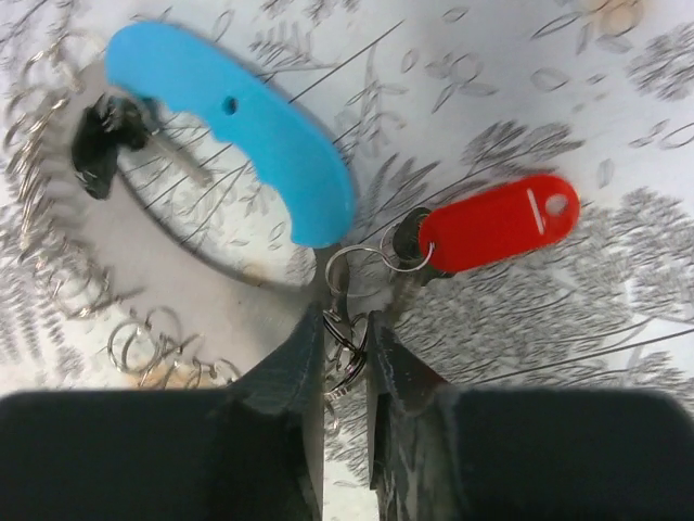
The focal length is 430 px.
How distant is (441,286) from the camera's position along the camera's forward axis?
0.480 feet

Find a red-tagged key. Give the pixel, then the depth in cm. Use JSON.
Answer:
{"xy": [493, 223], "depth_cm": 13.0}

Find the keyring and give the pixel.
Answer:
[233,119]

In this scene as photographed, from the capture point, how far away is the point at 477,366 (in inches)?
5.84

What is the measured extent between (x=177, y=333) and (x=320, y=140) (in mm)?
111

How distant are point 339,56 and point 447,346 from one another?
4.15 inches

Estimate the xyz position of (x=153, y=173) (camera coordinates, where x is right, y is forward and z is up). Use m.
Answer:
(-0.082, 0.175, 0.038)

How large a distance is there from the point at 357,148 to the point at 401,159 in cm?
1.6

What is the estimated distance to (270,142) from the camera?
0.484 ft

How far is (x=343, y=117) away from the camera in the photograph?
14.4 cm

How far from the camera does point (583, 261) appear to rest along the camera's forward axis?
13.0 centimetres

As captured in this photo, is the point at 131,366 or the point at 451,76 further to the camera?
the point at 131,366

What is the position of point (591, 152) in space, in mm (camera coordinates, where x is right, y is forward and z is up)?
(70, 123, 33)

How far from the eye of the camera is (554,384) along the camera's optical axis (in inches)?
5.55

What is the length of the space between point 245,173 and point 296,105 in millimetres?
32

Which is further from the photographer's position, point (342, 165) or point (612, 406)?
point (342, 165)

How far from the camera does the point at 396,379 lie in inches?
3.33

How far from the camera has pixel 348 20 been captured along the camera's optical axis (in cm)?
13.6

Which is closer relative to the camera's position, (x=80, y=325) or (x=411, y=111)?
(x=411, y=111)
